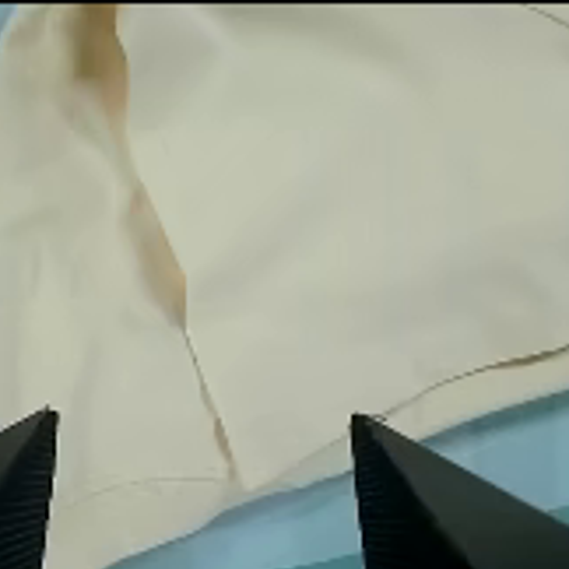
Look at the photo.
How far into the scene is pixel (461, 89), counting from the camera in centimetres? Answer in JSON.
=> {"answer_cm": 31.8}
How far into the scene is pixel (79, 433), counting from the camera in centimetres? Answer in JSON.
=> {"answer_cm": 27.7}
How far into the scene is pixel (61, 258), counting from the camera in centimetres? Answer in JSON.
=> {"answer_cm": 27.1}
